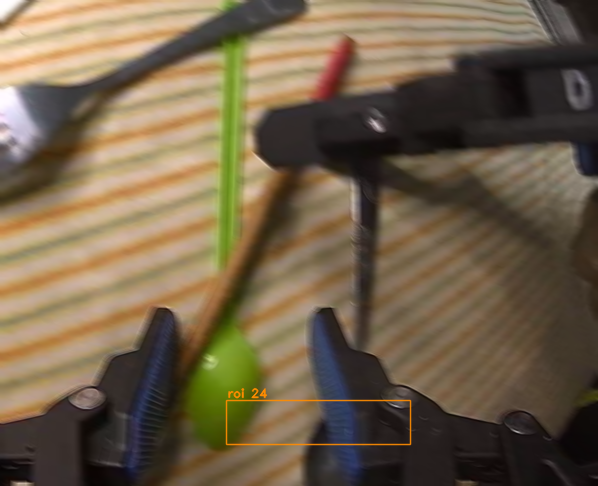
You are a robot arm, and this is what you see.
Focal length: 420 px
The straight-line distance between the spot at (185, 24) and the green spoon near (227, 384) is 13.4 cm.
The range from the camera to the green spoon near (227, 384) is 12.6 cm.
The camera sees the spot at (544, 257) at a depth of 22.9 cm.
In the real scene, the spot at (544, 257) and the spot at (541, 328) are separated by 4.4 cm, point to point.
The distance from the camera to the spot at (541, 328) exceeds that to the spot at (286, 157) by 10.0 cm.
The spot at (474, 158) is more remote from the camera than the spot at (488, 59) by 14.8 cm.
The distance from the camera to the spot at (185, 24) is 14.3 cm.
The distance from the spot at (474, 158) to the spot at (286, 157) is 13.7 cm.
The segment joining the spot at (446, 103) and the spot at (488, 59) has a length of 1.6 cm.
